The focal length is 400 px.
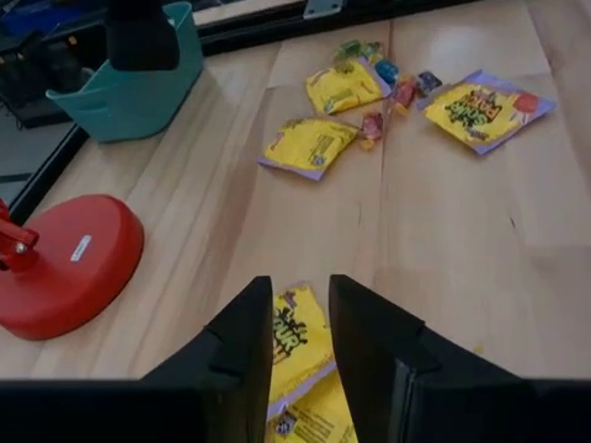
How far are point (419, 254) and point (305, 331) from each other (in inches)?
3.75

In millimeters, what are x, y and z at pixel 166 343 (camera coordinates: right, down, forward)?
(-93, 88, 278)

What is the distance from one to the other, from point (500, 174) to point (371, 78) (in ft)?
0.577

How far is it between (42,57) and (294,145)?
2581 millimetres

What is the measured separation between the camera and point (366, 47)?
46.7cm

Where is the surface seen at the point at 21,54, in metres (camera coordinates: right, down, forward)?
(-1.632, -0.997, 2.222)

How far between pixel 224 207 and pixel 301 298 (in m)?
0.131

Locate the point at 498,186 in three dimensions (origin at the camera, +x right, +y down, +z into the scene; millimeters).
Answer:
(145, -25, 301)

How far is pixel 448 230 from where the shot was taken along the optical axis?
28.6 cm

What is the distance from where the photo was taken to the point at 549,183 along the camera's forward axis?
0.292 metres

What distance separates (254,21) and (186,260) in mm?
417

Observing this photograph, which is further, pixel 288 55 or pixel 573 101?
pixel 288 55

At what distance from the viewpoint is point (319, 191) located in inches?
13.47

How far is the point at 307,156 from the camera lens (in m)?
0.359

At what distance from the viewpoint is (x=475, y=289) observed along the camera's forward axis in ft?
0.832

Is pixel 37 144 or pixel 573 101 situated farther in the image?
pixel 37 144

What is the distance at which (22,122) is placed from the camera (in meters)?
2.559

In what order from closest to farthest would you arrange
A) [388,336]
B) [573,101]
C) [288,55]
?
[388,336] < [573,101] < [288,55]

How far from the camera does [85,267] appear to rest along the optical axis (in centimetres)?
31.2

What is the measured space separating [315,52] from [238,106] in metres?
0.127

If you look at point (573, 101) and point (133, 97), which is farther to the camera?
point (133, 97)

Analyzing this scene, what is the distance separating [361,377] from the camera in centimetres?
8.1

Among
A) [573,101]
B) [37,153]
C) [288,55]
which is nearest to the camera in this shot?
[573,101]
